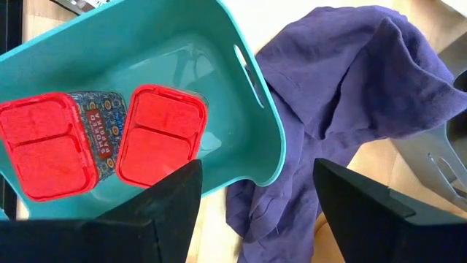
From the viewpoint of someone looking back toward the camera, is the purple cloth near (357,75) on their right or left? Answer: left
For a narrow frame that holds only half the photo, left or right, which half should go in so the part of the purple cloth near (357,75) is included? Answer: right
